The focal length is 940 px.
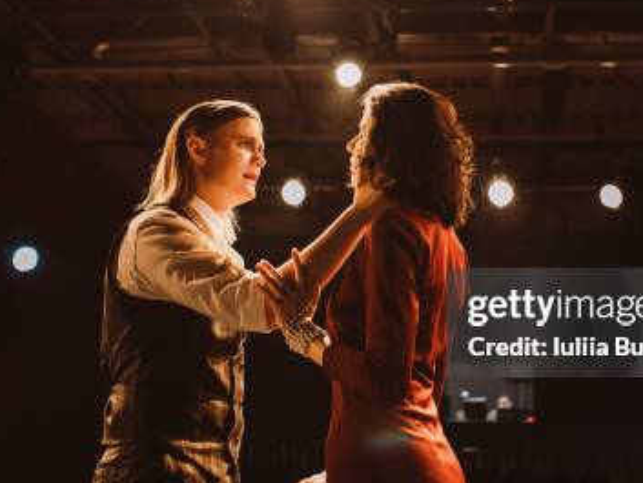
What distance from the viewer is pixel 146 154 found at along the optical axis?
9543 millimetres

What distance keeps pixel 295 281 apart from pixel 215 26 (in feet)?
18.3

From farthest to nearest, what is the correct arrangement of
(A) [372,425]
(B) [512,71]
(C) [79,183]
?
(C) [79,183] > (B) [512,71] > (A) [372,425]

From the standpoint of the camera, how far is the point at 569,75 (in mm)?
7614

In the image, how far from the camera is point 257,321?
5.24 ft

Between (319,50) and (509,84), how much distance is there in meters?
1.85

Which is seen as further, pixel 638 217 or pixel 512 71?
pixel 638 217

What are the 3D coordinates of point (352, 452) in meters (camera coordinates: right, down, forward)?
(0.05, 0.35, 1.59)

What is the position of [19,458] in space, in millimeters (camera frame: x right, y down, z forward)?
(-2609, 1867, 8282)

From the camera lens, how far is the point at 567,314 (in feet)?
32.7

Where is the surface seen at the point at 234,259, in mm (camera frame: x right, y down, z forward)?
(-167, 34, 1807)

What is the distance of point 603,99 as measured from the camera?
822 cm

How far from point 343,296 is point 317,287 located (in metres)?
0.05

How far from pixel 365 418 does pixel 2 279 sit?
6723 mm

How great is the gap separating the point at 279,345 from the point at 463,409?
227cm

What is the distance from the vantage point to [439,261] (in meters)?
1.67

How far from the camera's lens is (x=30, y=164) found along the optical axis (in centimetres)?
853

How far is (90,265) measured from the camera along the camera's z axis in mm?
9696

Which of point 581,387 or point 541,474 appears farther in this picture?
point 581,387

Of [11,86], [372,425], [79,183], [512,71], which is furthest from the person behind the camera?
[79,183]

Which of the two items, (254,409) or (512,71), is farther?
(254,409)

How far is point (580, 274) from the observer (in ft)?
33.8

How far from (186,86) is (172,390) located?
6816 millimetres
